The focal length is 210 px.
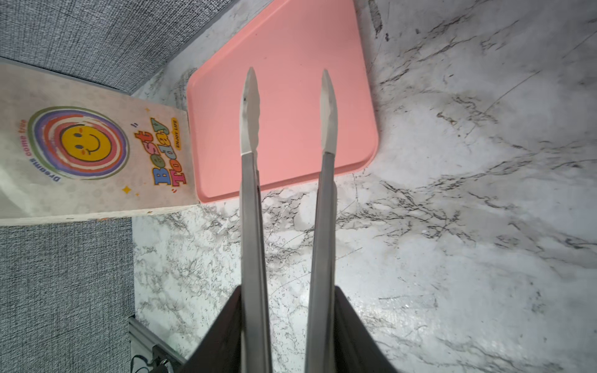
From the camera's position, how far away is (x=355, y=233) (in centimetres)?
26.5

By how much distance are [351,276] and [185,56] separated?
56.9cm

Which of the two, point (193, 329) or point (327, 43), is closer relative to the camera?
point (327, 43)

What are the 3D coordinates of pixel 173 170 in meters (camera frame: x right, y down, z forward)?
(-0.244, -0.017, 0.439)

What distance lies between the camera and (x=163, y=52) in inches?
22.17

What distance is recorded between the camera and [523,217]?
18.0cm

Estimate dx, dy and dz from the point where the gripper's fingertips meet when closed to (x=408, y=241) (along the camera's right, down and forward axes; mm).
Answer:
(132, 14, 136)

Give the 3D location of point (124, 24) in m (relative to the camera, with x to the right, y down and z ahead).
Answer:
(-0.373, -0.328, 0.470)

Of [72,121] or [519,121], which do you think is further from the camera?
[72,121]

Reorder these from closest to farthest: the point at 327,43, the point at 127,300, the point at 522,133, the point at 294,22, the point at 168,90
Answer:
the point at 522,133 → the point at 327,43 → the point at 294,22 → the point at 168,90 → the point at 127,300

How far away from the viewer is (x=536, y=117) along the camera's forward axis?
175 millimetres

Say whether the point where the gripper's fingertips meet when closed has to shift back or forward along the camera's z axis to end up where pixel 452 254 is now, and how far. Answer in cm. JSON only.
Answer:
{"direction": "forward", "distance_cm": 11.3}

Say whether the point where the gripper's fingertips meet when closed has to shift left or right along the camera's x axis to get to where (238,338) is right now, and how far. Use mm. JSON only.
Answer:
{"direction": "left", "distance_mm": 17}

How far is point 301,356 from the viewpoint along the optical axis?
0.313 metres

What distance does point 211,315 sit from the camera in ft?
1.459

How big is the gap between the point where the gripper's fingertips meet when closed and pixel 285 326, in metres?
0.290

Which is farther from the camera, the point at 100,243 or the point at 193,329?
the point at 100,243

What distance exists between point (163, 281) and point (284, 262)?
442 millimetres

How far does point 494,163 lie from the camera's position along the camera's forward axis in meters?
0.190

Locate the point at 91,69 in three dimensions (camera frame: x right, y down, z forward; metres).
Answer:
(-0.600, -0.312, 0.632)

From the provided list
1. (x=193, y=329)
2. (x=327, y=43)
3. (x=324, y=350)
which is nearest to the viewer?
(x=324, y=350)

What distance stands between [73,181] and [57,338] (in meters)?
0.623

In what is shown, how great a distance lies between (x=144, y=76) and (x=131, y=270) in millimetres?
632

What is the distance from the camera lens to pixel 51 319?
0.595 m

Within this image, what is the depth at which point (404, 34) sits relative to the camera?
0.231 meters

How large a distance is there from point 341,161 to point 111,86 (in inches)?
34.00

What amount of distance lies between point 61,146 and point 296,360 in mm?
460
